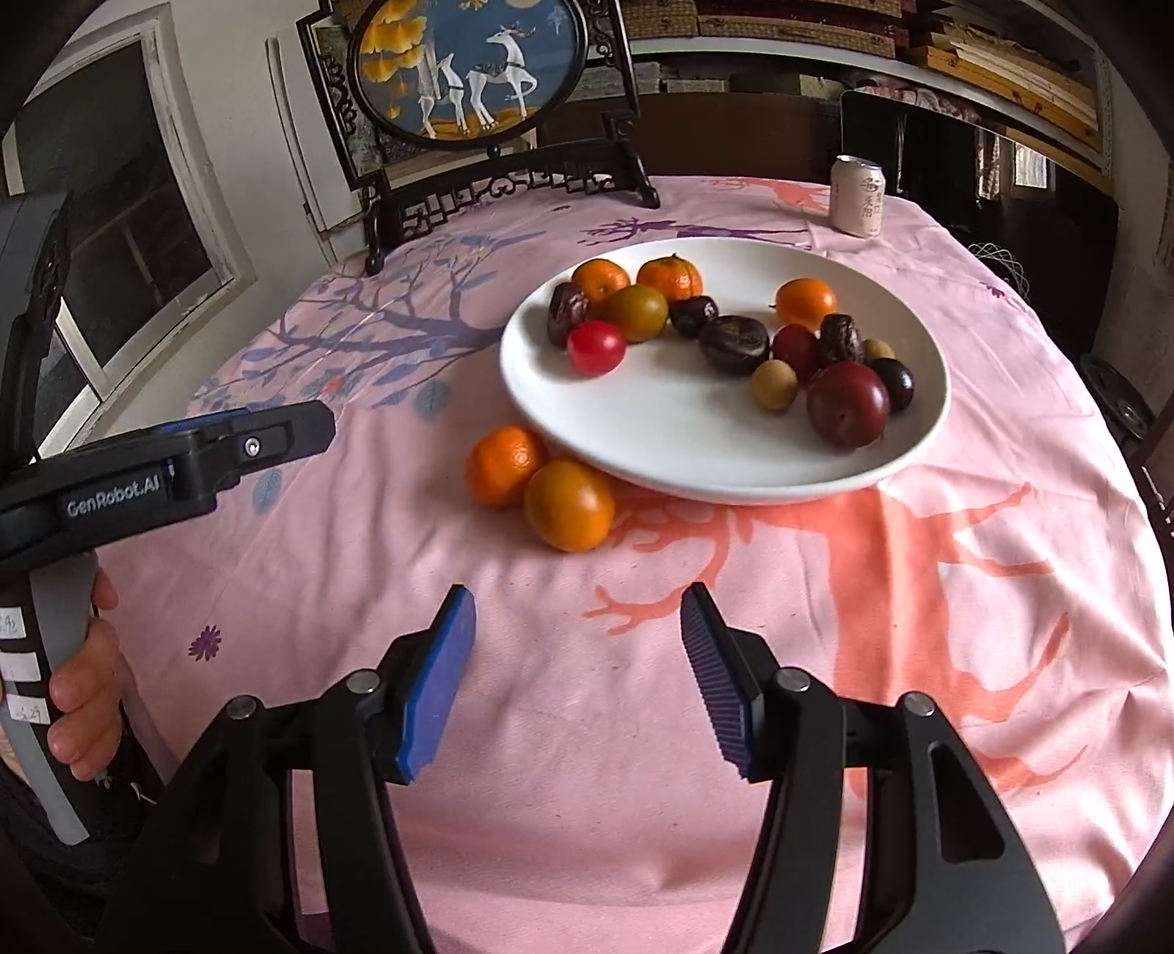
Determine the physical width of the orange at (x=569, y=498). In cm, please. Probably around 3.6 centimeters.
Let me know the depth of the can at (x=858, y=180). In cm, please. About 33.6 centimeters.
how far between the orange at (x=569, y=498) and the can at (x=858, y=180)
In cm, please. My estimate is 47.4 centimeters.
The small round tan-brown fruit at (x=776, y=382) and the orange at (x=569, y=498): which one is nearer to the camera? It looks like the orange is nearer.
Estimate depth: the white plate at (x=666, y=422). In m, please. Depth: 0.222 meters.
